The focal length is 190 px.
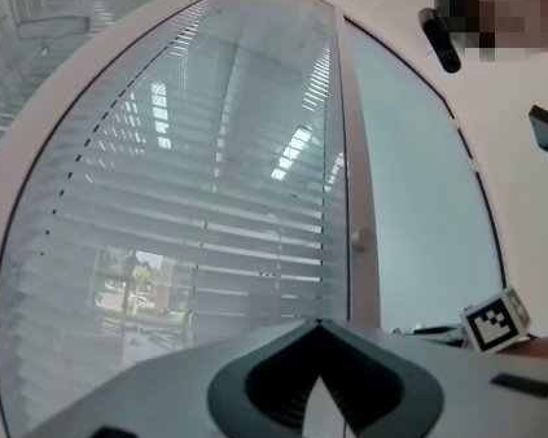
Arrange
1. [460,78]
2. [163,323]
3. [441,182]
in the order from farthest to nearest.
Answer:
[460,78], [441,182], [163,323]

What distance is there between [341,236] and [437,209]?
0.444 metres

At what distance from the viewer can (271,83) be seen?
327 mm

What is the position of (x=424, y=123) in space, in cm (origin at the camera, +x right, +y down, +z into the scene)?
(60.8, -41.8, 61.7)

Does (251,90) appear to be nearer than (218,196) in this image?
No

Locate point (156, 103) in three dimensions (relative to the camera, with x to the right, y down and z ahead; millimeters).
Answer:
(-173, -161, 247)

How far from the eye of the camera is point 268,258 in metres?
0.233

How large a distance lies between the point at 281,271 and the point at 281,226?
0.057m

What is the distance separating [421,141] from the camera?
55.0 cm

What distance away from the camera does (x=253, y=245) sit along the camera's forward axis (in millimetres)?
233

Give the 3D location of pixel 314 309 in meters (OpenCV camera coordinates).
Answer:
(0.046, 0.111, 0.222)

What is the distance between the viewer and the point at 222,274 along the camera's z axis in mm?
214

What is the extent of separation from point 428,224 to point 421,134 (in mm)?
412

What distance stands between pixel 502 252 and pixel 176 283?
116.1 centimetres

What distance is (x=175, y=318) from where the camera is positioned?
18.9 cm

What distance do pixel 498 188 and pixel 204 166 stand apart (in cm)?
146.9

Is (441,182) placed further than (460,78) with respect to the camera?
No

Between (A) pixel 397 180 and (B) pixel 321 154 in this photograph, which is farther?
(A) pixel 397 180

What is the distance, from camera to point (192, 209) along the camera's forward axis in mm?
227

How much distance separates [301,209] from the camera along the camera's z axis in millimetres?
262

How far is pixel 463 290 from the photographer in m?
0.382

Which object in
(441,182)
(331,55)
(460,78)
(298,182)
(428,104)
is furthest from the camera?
(460,78)

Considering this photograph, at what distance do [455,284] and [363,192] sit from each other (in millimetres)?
443
